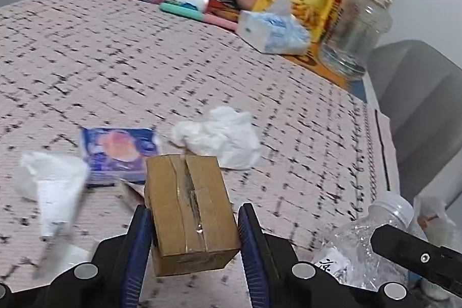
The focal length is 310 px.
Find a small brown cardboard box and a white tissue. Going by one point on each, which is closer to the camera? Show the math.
Small brown cardboard box: pixel (185, 191), depth ~ 12.5 cm
White tissue: pixel (50, 179), depth ~ 19.8 cm
Comparison: 12.5 < 19.8
Answer: small brown cardboard box
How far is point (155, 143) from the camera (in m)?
0.274
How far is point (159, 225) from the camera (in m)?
0.113
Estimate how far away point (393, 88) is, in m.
0.837
